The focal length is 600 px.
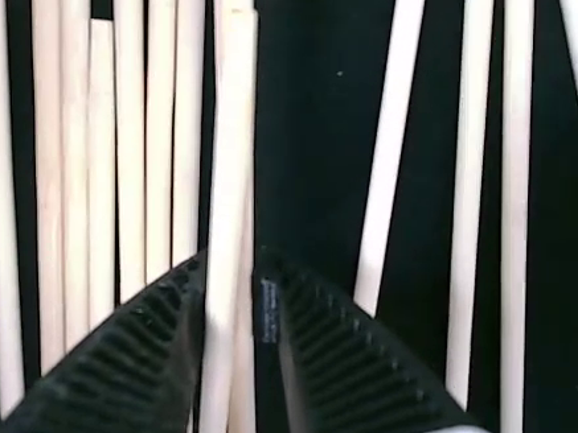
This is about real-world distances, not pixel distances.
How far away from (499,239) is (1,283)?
0.383 ft

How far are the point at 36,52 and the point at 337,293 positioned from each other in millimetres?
80

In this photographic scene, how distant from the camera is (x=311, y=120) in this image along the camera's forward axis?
0.434ft

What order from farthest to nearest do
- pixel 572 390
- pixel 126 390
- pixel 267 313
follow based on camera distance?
1. pixel 572 390
2. pixel 267 313
3. pixel 126 390

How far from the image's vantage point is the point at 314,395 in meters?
0.094

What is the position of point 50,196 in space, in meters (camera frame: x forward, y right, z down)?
(0.134, -0.053, -0.005)

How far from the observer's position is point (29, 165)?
0.132 metres

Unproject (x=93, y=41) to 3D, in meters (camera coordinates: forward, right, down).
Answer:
(0.124, -0.041, -0.037)

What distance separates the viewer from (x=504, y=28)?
5.08 inches

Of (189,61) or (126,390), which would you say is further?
(189,61)

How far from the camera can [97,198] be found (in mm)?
135

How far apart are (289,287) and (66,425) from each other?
4.8cm

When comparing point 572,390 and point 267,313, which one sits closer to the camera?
point 267,313

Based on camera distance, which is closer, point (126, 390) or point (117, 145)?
point (126, 390)

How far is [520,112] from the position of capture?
0.438ft

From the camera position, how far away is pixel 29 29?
12.2 cm

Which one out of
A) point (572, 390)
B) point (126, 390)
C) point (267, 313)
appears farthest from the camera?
point (572, 390)

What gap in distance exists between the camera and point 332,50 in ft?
0.419

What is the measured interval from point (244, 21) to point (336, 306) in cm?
5.6

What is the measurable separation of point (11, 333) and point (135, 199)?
45 millimetres

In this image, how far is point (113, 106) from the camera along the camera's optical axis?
0.422 feet

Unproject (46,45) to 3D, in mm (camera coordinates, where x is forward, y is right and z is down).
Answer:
(123, -50, -36)

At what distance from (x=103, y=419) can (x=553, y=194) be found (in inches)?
4.31
